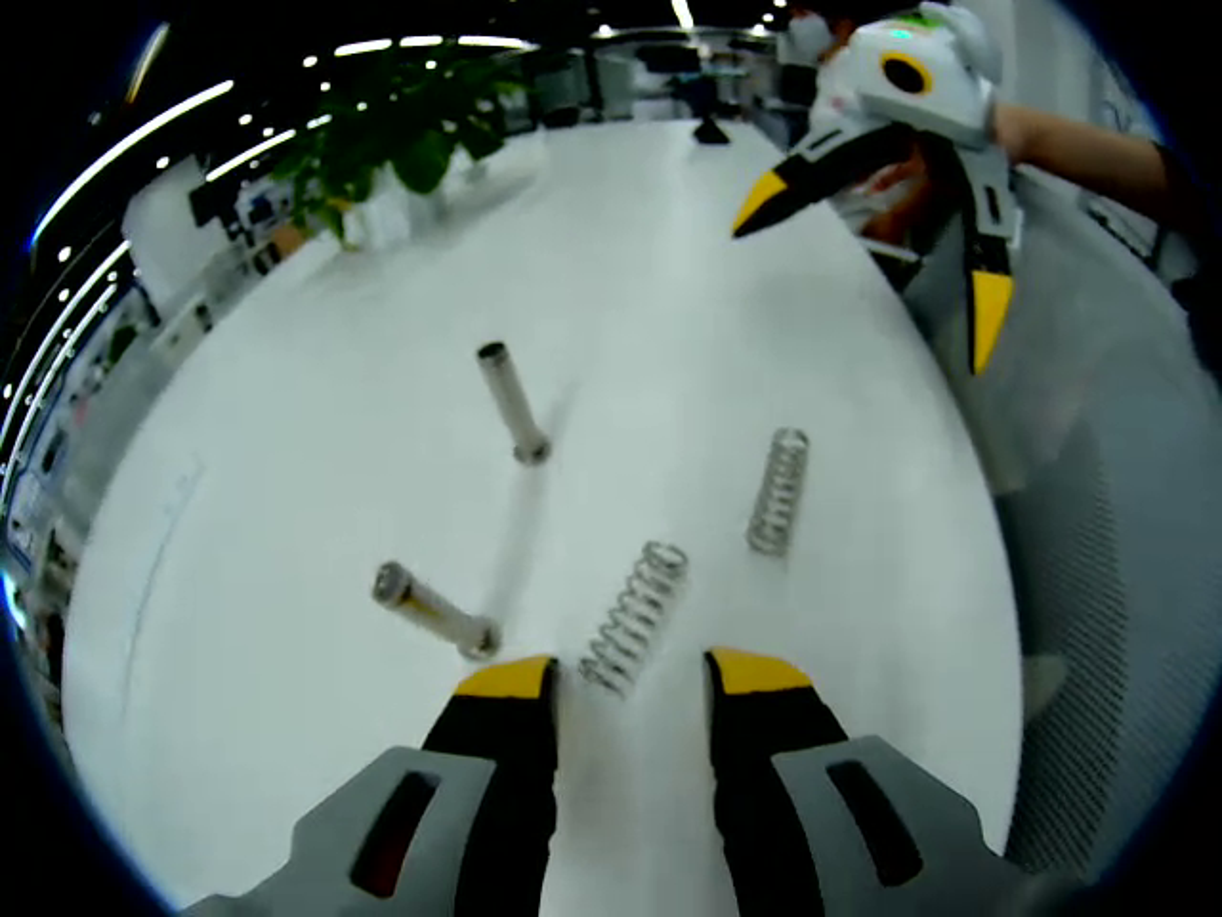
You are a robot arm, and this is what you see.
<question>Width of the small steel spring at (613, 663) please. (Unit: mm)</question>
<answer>16 millimetres.</answer>
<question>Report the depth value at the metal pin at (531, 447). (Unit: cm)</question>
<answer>17.1 centimetres.</answer>
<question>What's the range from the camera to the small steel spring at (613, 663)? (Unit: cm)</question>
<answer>12.1 centimetres.</answer>
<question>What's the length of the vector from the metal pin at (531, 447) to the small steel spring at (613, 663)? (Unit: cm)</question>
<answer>9.5 centimetres.</answer>
